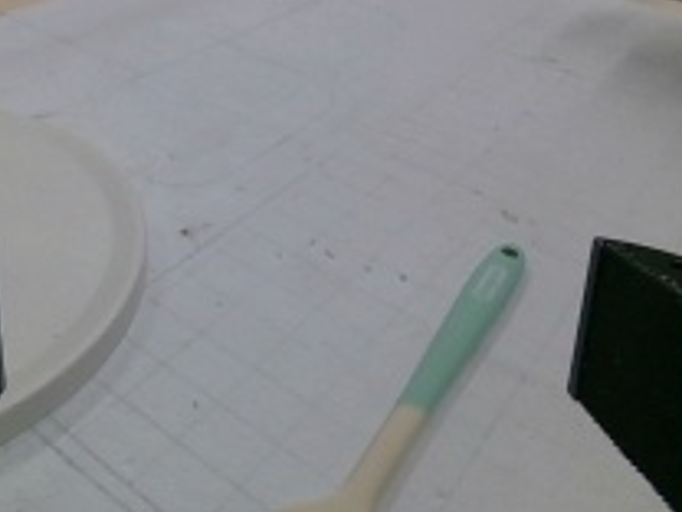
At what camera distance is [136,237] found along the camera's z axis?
26.3cm

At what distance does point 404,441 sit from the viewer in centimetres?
22.5

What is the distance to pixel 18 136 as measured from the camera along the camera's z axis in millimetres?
303

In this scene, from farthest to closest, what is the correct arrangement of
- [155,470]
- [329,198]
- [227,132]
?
1. [227,132]
2. [329,198]
3. [155,470]

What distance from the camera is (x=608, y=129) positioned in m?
0.43

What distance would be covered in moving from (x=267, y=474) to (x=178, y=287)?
84 millimetres

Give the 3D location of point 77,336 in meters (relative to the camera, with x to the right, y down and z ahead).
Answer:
(-0.085, 0.026, 0.219)

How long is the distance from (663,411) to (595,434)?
0.537 feet

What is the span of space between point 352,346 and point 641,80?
0.34m

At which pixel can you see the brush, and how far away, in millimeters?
(381, 474), 214 millimeters

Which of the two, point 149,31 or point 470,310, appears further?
point 149,31

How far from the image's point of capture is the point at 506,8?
1.882 feet

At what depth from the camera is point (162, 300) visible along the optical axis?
25.4cm

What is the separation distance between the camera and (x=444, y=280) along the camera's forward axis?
0.961 ft

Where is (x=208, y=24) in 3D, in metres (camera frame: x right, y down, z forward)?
(-0.089, -0.155, 0.465)

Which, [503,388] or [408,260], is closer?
[503,388]

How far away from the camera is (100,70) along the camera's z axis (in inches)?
15.33

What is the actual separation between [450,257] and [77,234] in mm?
151
